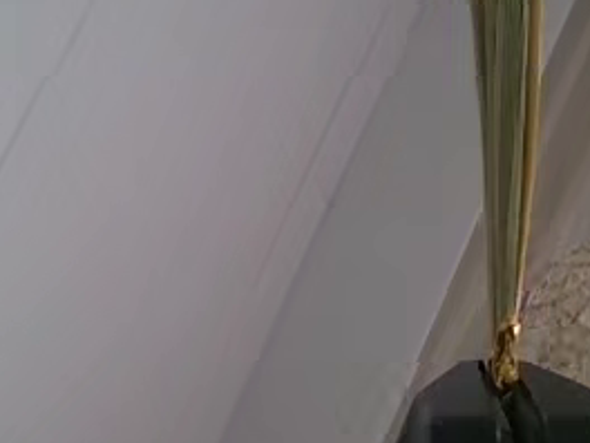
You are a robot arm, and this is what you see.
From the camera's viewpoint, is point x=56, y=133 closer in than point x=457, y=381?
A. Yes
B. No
B
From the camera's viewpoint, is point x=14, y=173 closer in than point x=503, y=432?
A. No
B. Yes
A
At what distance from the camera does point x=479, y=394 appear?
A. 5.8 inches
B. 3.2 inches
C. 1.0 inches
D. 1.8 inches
B
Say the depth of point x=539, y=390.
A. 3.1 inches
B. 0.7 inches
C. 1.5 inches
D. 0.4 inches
A
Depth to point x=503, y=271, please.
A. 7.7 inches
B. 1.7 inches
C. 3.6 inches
C
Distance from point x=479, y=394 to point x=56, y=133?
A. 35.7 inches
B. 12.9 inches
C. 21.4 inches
A
